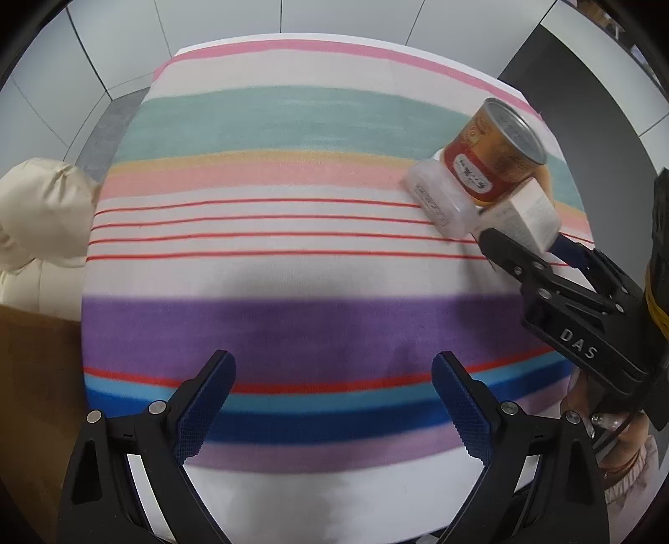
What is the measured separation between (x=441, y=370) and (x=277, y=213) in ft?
0.427

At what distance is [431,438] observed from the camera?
0.143 m

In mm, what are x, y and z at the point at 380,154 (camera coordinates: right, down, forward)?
(37, -99, 177)

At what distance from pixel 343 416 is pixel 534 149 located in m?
0.207

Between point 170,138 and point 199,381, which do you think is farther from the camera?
point 170,138

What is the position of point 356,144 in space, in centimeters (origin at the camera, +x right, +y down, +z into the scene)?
(1.8, -10.6, 17.6)

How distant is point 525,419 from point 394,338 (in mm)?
99

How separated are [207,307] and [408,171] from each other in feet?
0.526

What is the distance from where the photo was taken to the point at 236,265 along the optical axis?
14.8 cm

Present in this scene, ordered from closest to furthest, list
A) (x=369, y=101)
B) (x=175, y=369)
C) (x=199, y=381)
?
(x=199, y=381) < (x=175, y=369) < (x=369, y=101)

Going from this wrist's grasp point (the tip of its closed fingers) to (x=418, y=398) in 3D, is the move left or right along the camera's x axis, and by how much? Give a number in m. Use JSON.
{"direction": "right", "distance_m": 0.056}

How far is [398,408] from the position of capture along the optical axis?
0.475 feet

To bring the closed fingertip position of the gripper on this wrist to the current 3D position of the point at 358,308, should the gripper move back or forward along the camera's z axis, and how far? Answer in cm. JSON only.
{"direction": "forward", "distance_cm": 2.3}

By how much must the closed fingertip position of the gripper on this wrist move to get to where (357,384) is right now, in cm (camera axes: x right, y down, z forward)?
(1.5, 2.5, 1.4)

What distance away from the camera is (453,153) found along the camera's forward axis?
145 mm

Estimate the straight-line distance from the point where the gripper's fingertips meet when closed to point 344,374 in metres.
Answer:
0.024

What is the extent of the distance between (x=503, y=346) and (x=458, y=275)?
6.9cm

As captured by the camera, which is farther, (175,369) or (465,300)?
(465,300)

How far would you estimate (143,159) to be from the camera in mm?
150

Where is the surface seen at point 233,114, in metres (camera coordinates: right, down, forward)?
(-0.083, -0.141, 0.169)

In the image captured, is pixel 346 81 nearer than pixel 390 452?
No

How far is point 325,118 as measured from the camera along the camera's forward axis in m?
0.178

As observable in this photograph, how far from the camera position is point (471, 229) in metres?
0.155

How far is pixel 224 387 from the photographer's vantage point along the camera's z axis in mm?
98

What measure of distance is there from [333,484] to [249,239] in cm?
16.7

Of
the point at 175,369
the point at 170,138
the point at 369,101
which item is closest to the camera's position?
the point at 175,369

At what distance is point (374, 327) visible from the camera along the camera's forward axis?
152 millimetres
